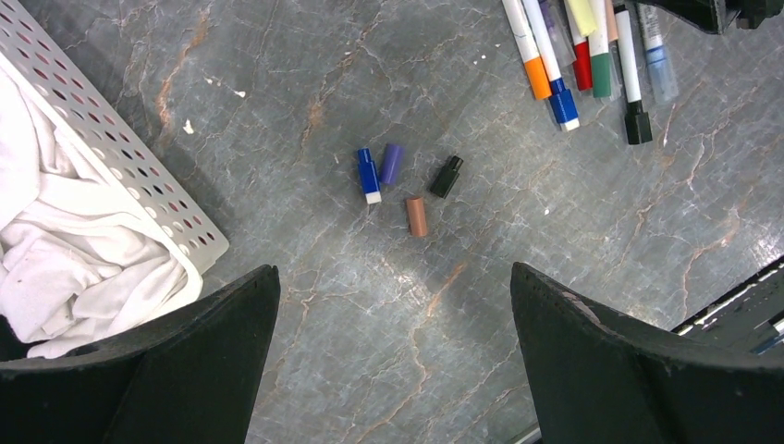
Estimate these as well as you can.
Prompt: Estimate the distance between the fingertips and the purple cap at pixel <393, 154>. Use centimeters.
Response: 16.9

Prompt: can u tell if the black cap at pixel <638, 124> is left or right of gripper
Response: right

